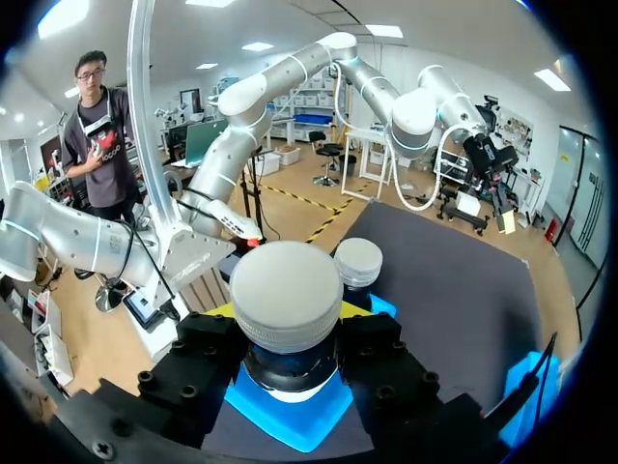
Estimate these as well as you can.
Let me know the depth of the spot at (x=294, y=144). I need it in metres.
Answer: That's 4.15 meters.
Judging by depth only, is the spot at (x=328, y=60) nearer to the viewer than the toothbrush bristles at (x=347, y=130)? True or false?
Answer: I'd need a view that shows the toothbrush bristles, and this one doesn't.
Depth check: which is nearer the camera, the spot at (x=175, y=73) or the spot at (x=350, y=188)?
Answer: That's the spot at (x=350, y=188).
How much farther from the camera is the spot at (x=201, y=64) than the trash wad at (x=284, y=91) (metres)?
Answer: I don't see the trash wad anywhere in the frame.
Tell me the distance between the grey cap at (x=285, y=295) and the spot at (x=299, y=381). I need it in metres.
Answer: 0.05 meters or so.
